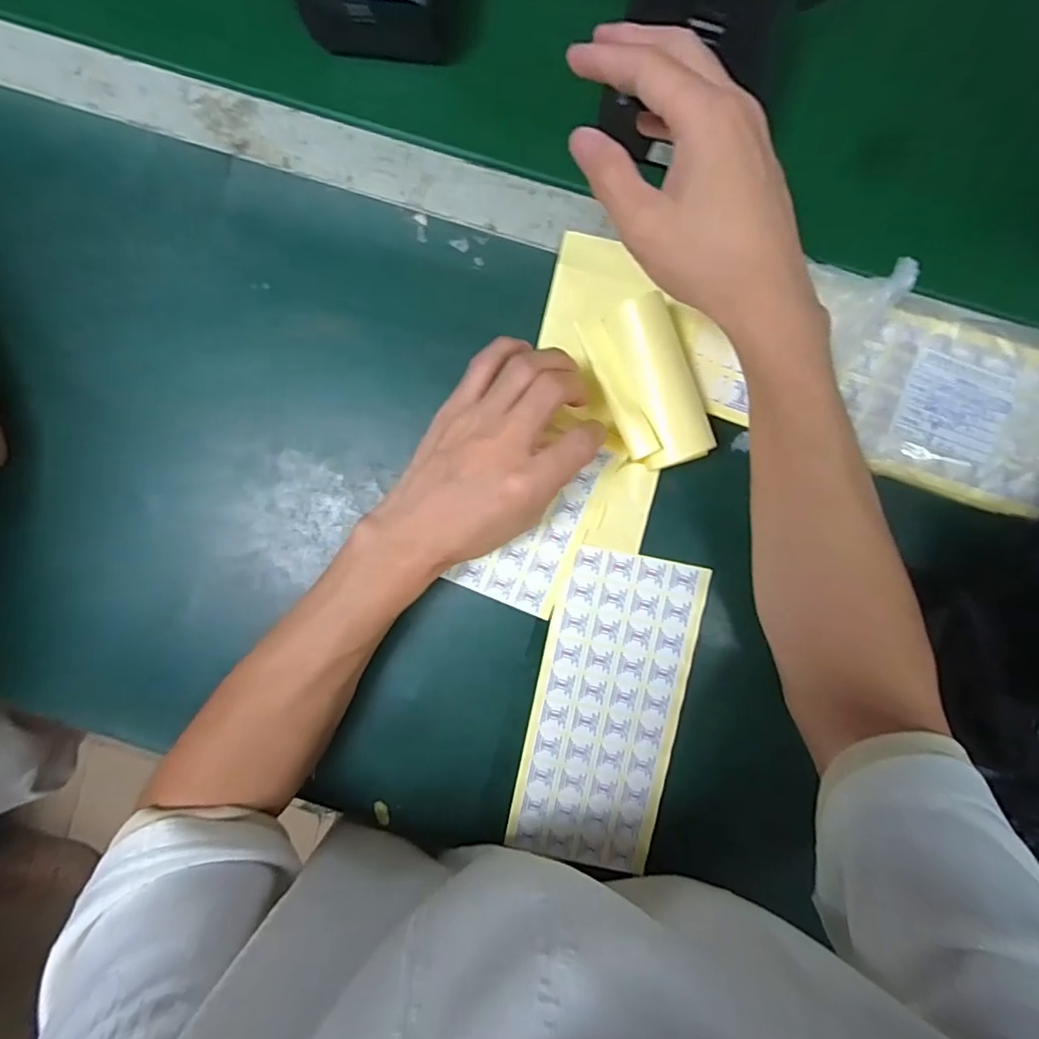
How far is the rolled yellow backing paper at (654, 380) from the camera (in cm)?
33.4
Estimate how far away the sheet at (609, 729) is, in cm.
36.6
